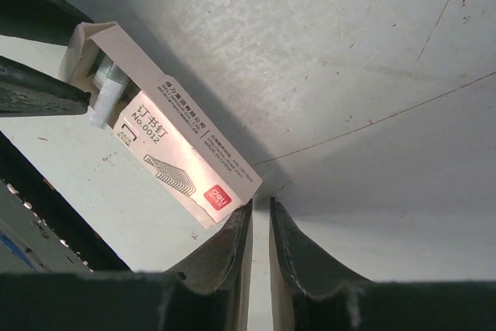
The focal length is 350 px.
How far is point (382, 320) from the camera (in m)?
0.032
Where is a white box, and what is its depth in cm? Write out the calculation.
Location: (169, 134)
Edge pixels: (127, 147), (185, 92)
Span in the image = √((185 − 127)² + (147 − 92)²) = 80 px
Physical span ≈ 3.0 cm
Distance = focal length × physical span ÷ span in the image = 350 × 3.0 ÷ 80 = 13.1 cm
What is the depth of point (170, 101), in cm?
12.1
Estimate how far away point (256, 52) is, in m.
0.114
